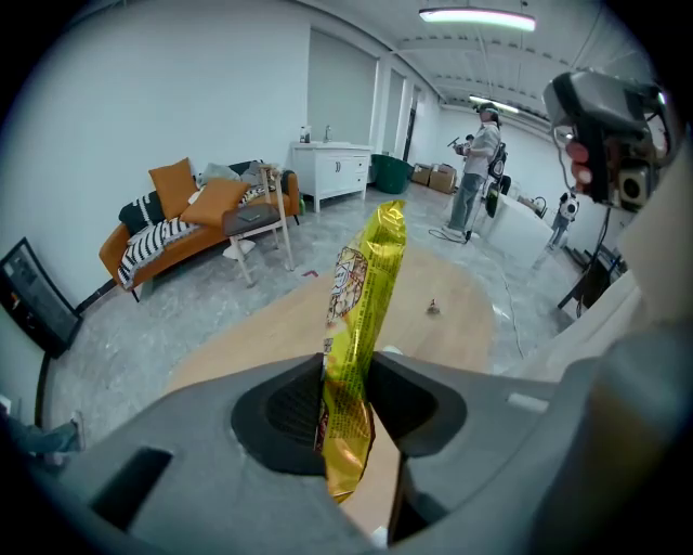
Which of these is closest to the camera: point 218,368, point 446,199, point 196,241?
point 218,368

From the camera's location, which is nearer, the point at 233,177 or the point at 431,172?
the point at 233,177

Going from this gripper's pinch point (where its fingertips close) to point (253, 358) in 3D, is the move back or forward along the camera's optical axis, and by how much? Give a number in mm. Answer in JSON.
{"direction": "forward", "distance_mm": 185}

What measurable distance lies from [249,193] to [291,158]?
87.7cm

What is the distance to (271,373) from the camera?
69mm

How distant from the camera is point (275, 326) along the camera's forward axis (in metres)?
0.358

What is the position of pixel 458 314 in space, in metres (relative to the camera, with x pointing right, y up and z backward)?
(0.325, -0.127, -0.408)

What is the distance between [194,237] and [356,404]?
4.687 feet

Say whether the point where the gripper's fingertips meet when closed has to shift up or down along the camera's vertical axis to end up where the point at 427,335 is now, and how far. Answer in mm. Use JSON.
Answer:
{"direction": "down", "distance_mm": 106}

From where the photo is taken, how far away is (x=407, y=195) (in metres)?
2.917

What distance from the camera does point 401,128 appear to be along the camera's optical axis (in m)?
2.990

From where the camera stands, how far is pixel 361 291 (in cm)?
9.5

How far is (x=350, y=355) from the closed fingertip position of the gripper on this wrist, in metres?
0.025

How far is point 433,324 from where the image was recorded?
15.20 inches

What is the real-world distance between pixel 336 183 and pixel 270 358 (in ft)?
6.848

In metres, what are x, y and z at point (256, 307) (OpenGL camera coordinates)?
(-0.541, -0.222, -0.907)

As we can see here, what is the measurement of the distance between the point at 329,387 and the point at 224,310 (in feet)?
3.553

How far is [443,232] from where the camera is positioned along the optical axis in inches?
71.92

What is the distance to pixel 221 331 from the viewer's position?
0.763 m

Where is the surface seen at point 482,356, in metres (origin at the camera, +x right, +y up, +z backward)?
(0.345, -0.215, -0.313)

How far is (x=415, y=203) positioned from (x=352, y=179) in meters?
1.220

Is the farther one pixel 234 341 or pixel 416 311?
pixel 416 311

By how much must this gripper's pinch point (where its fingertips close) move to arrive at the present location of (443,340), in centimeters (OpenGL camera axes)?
(23.3, -12.0, -24.0)

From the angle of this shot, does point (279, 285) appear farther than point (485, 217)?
No

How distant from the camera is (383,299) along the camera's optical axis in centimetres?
9.8

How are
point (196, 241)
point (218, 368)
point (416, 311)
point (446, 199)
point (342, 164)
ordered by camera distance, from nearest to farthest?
point (218, 368) → point (416, 311) → point (196, 241) → point (342, 164) → point (446, 199)

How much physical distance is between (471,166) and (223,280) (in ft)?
8.373
